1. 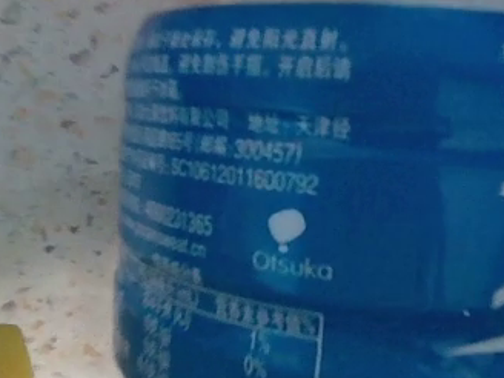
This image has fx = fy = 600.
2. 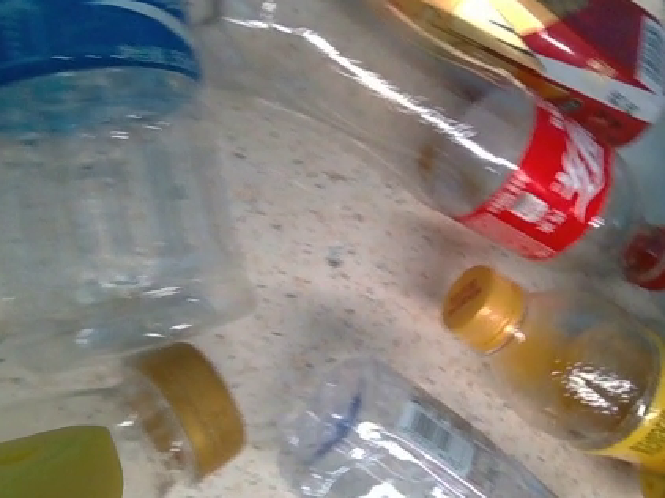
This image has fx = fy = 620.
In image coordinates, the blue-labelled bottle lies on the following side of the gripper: left.
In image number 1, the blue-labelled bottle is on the right.
